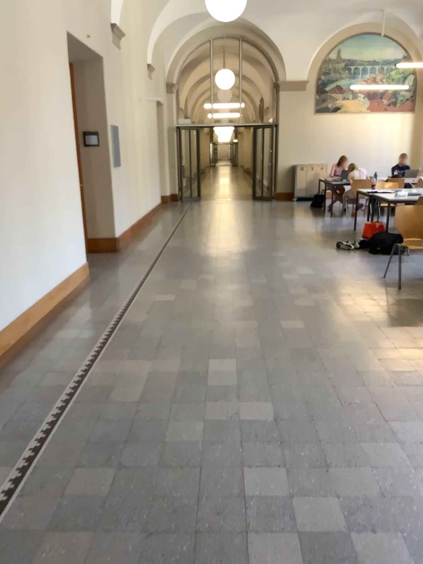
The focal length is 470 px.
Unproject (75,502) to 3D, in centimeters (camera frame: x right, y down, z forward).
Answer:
(-58, 97, 203)

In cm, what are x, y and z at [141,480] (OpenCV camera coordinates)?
(-32, 93, 216)

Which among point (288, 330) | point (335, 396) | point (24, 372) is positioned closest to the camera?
point (335, 396)

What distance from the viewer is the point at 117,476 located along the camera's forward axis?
219 centimetres

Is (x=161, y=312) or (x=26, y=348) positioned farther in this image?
(x=161, y=312)

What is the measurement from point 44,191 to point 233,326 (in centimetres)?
207

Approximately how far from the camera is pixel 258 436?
2486 millimetres

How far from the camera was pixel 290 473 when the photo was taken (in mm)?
2195

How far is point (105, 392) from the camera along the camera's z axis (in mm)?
2969

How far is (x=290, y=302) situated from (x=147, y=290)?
150 centimetres

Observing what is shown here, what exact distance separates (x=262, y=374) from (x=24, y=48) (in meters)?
3.22

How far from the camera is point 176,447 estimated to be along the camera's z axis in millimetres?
2402

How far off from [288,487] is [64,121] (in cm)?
403

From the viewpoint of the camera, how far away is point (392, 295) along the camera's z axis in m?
4.78

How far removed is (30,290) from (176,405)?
5.99 feet

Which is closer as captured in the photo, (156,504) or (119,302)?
(156,504)

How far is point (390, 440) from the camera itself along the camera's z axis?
7.95ft

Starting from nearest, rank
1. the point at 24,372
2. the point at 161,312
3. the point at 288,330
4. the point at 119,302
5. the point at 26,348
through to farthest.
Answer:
the point at 24,372
the point at 26,348
the point at 288,330
the point at 161,312
the point at 119,302

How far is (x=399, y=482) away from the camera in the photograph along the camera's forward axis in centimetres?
213

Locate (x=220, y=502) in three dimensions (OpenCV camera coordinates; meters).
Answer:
(0.04, 0.97, 2.02)

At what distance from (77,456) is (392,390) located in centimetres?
188

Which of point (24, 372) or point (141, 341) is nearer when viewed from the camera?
point (24, 372)

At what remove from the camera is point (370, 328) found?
155 inches
